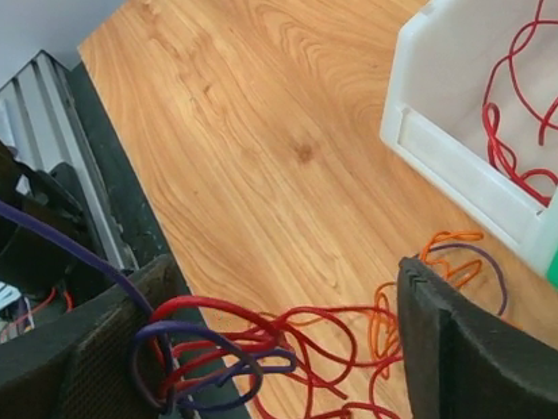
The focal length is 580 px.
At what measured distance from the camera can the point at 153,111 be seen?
0.50 meters

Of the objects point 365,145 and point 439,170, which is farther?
point 365,145

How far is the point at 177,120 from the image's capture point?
1.571 ft

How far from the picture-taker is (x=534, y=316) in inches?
10.49

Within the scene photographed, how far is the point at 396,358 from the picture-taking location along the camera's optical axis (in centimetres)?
8.3

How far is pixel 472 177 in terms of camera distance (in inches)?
10.58

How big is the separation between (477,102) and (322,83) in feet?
0.40

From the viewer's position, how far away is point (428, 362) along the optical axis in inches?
3.18

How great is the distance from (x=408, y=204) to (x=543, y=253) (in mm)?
101

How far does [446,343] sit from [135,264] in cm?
39.0

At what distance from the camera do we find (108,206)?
0.50 m

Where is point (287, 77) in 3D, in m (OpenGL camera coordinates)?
(0.007, 0.099, -0.434)

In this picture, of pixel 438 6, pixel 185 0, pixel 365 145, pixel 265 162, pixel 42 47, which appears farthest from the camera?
pixel 42 47

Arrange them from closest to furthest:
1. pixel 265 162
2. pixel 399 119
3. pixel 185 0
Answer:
pixel 399 119 → pixel 265 162 → pixel 185 0

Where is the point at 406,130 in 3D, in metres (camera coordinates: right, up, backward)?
(0.068, 0.042, -0.304)

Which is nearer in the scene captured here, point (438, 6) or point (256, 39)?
point (438, 6)

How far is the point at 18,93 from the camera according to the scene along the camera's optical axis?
651mm

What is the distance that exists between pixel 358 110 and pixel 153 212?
0.598 ft

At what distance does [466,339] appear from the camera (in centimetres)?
7.9

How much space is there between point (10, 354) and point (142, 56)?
511 millimetres

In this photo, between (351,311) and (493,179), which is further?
(351,311)

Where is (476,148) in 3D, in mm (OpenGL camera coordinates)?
(111, 35, -319)

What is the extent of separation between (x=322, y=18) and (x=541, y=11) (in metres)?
0.18
